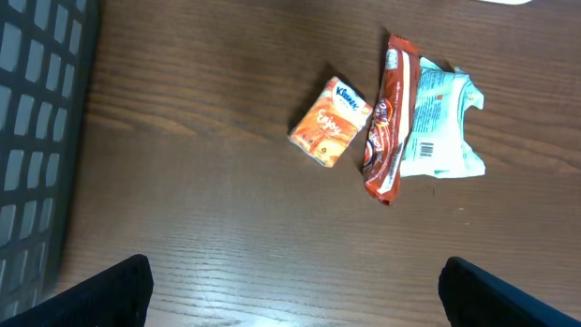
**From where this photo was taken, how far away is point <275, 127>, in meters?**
Approx. 0.312 meters

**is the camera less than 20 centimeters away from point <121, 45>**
Nope

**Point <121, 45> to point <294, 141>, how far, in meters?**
Approx. 0.194 meters

